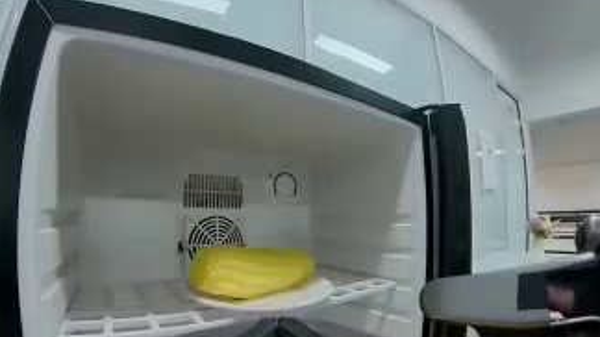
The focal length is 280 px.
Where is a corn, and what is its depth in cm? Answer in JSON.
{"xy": [234, 273], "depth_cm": 22.8}
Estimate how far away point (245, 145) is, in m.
0.363
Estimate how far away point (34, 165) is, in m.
0.117
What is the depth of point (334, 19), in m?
1.161
